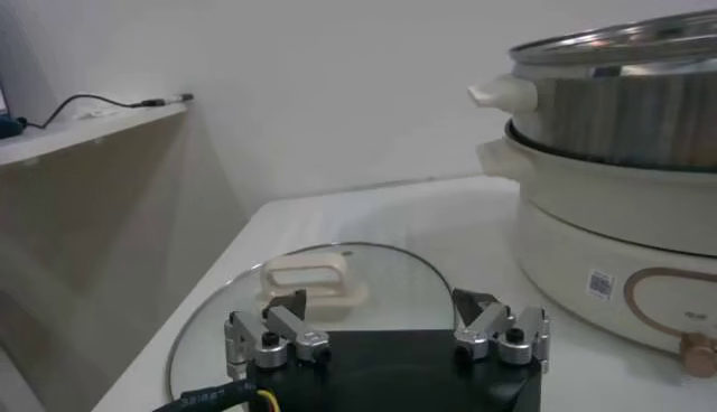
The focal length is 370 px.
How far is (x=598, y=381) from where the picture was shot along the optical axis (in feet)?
0.851

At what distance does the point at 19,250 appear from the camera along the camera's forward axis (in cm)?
79.8

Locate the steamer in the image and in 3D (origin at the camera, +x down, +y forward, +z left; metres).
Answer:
[627, 106], at (-0.062, 0.220, -0.161)

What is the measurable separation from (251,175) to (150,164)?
19.8 cm

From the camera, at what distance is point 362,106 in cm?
63.9

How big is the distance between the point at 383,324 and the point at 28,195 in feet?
2.684

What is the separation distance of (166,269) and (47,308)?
0.339 m

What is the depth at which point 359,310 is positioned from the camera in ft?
1.222

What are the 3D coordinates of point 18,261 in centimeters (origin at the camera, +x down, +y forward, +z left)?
(11.5, 81.0, 76.4)

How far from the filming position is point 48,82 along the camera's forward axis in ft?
2.190

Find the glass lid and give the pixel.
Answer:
[203, 343]

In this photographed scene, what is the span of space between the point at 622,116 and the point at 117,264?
917mm

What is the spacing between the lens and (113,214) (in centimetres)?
75.0

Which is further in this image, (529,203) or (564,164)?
(529,203)

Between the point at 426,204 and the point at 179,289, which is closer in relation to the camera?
the point at 426,204

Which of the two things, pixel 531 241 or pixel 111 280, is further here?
pixel 111 280

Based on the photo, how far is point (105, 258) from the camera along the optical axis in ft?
2.594

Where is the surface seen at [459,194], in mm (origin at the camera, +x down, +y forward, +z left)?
(-25, 600, -160)

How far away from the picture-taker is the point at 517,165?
311mm
